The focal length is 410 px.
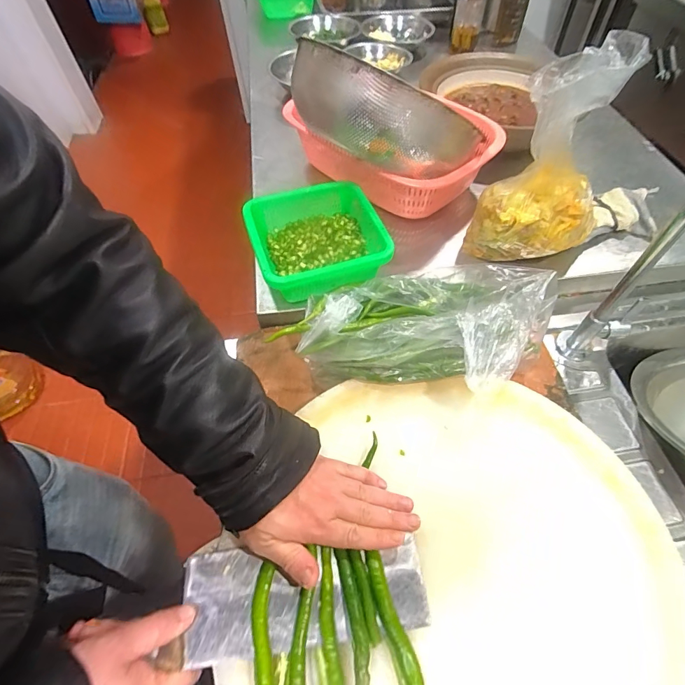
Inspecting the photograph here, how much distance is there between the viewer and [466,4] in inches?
39.98

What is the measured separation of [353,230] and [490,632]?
0.507 m

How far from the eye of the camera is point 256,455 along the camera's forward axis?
332mm

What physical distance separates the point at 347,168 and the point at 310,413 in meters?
0.421

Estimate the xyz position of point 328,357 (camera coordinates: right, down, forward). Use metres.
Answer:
(-0.015, 0.018, 0.465)

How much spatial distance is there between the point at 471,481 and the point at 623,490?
147 millimetres

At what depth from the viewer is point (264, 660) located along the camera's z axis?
321mm

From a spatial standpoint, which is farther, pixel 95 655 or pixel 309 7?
pixel 309 7

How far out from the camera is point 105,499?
22.55 inches

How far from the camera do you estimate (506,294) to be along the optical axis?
461 mm

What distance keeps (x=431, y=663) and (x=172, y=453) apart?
277mm

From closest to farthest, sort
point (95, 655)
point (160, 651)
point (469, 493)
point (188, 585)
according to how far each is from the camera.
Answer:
point (95, 655) → point (160, 651) → point (188, 585) → point (469, 493)

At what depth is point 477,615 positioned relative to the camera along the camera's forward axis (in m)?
0.354

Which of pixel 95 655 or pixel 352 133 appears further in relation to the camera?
pixel 352 133

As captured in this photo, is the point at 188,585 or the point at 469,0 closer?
the point at 188,585

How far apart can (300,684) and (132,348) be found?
28.0 centimetres

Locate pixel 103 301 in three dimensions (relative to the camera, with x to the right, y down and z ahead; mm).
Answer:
(-164, -28, 291)

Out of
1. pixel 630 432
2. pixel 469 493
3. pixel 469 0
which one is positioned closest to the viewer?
pixel 469 493

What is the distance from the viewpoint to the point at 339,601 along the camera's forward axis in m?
0.345

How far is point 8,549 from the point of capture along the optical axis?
23.5cm

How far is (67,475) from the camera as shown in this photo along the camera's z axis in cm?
52.6

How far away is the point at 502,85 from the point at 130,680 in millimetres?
1137

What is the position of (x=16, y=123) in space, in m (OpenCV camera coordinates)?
(-0.190, -0.128, 0.251)
